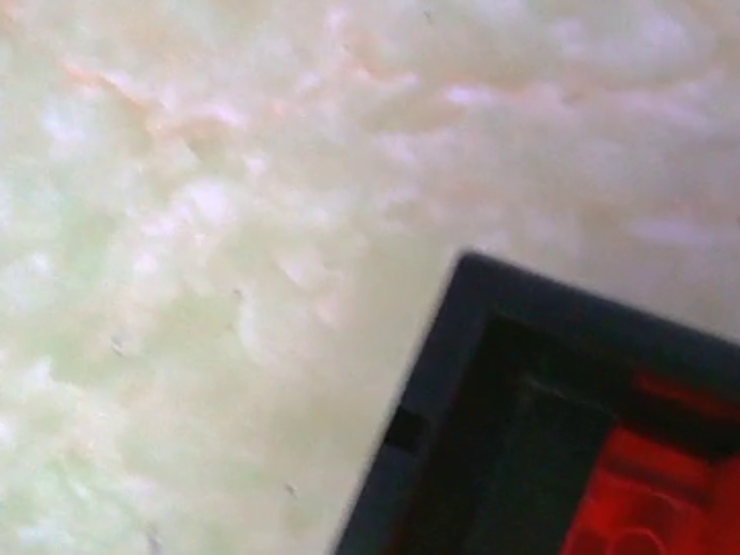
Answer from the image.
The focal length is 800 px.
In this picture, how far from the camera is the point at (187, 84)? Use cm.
26.8 cm.
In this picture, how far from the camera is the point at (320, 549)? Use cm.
21.9 cm.
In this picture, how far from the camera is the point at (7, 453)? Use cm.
25.5 cm.
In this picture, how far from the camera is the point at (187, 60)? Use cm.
27.0 cm.
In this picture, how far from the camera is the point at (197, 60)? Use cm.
26.9 cm.
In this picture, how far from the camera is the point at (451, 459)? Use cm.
15.8 cm.
